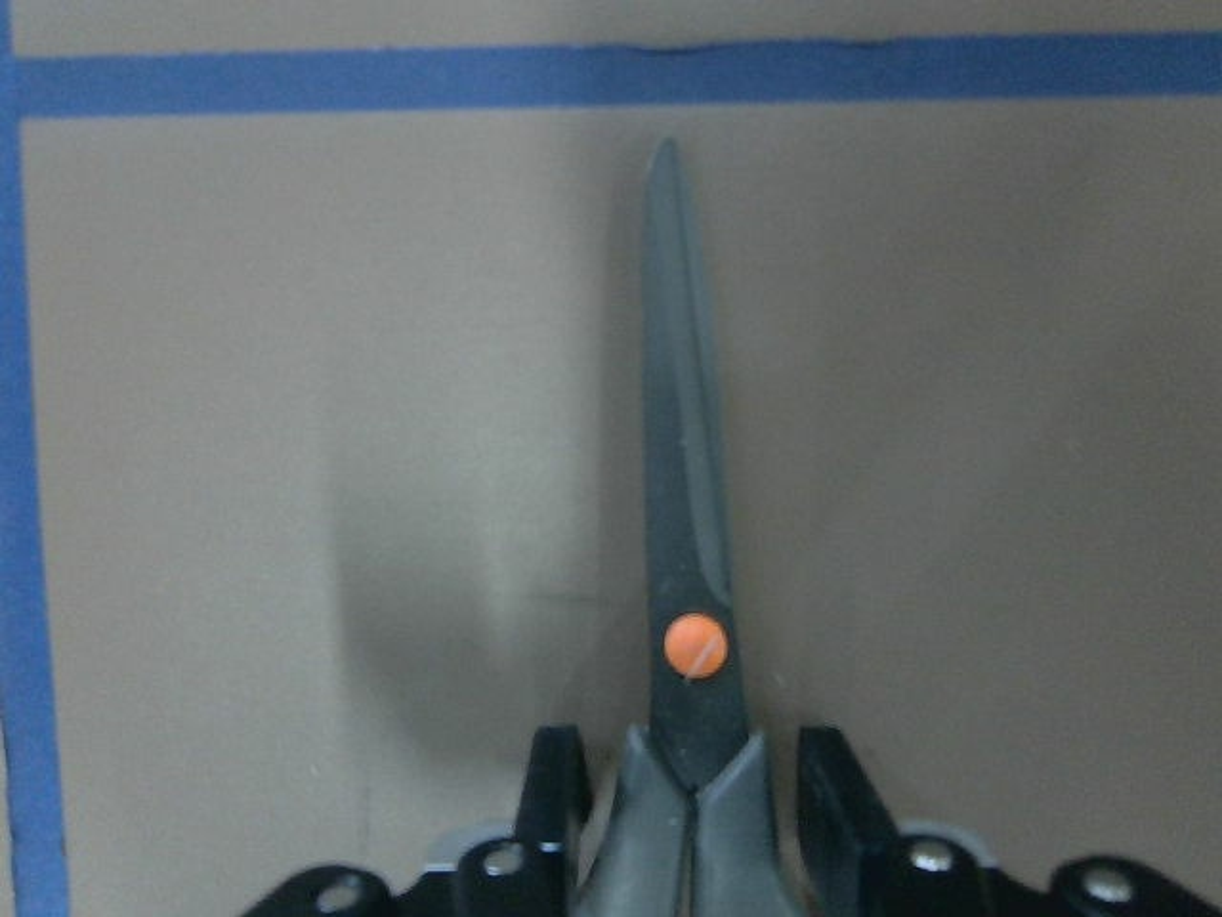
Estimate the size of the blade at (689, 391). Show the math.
True size ≈ 9.9 cm
Opposite edges: (683, 176), (700, 785)
Size in the image = sqrt((700 - 683)^2 + (785 - 176)^2) = 609 px
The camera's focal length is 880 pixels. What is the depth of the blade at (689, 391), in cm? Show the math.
Depth = focal length * true size / size in the image = 880 * 9.9 / 609 = 14.3 cm
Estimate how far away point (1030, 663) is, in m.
0.151
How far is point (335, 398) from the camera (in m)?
0.151
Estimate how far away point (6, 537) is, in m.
0.155
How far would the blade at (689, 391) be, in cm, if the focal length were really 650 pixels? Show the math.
Depth = focal length * true size / size in the image = 650 * 9.9 / 609 = 10.6 cm
